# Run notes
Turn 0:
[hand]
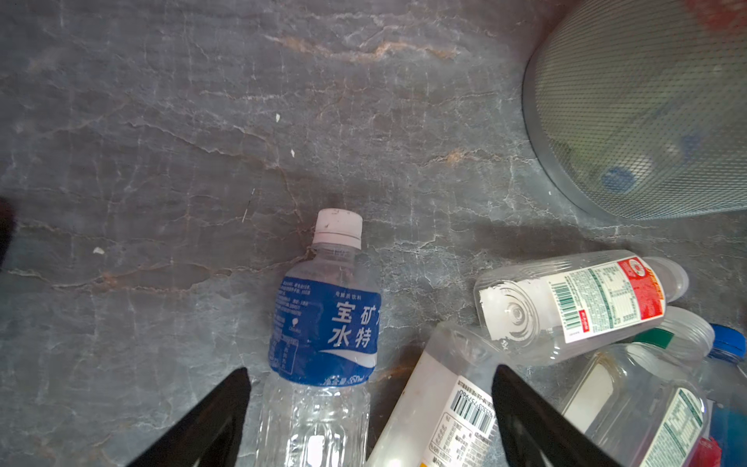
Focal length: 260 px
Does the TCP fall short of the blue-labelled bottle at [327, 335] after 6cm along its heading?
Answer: No.
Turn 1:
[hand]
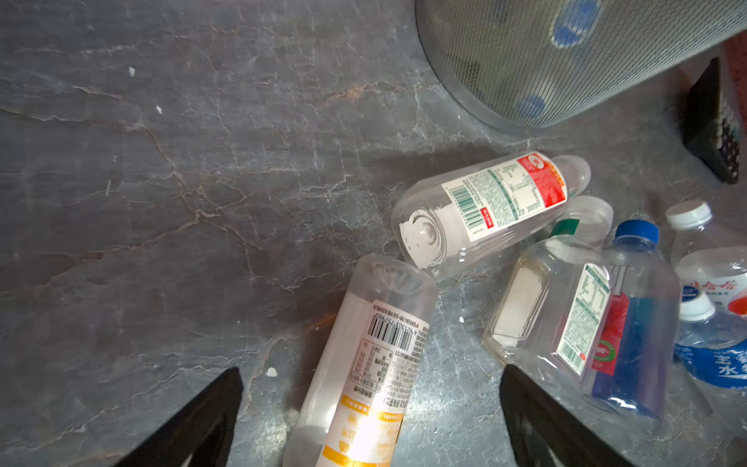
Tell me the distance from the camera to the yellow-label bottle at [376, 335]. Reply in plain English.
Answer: Looking through the camera, the yellow-label bottle at [376, 335] is about 14.4cm away.
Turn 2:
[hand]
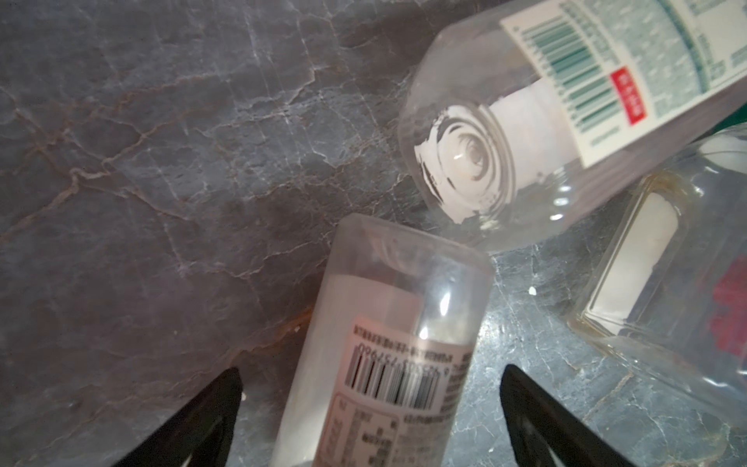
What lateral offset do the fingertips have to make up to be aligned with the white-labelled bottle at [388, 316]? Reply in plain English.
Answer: In the left-right direction, the white-labelled bottle at [388, 316] is displaced from the claw by 0.5cm to the right.
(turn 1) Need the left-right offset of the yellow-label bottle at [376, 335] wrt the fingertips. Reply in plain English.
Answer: The lateral offset of the yellow-label bottle at [376, 335] from the gripper fingertips is 0.4cm to the right.
